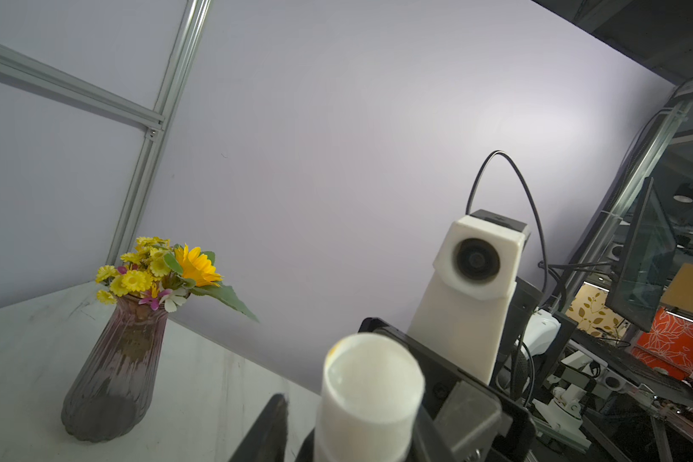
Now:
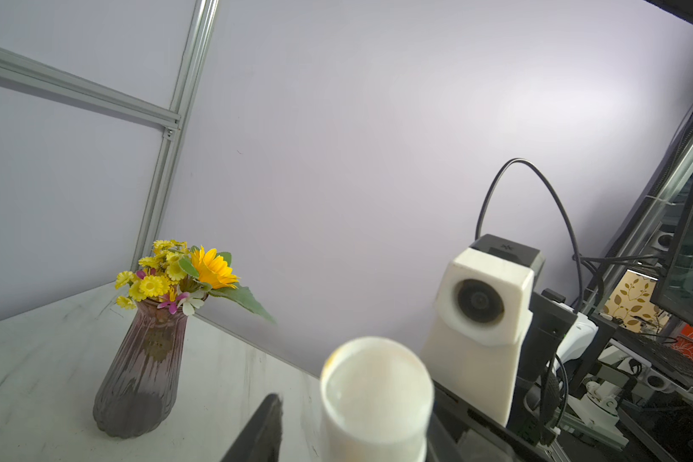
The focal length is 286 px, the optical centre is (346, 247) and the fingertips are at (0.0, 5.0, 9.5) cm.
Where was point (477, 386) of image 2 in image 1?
[465, 348]
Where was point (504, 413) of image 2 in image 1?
[487, 373]
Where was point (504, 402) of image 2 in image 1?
[488, 362]
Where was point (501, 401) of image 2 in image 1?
[485, 361]
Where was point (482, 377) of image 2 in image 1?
[470, 337]
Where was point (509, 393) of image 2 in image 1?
[494, 353]
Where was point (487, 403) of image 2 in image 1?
[473, 364]
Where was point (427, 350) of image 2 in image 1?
[419, 318]
